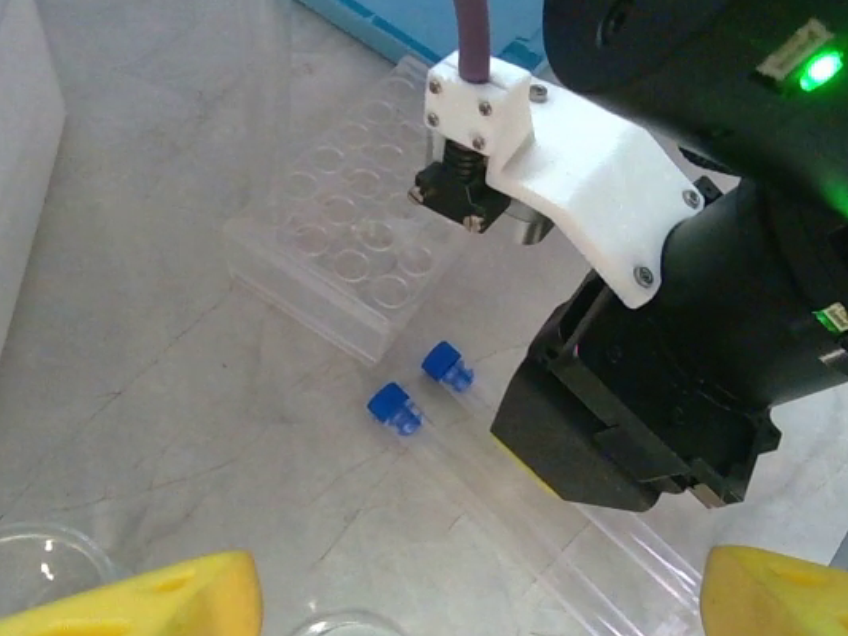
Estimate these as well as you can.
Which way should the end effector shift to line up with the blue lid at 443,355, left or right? Left.
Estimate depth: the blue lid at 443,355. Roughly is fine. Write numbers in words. Two hundred sixty-four millimetres.
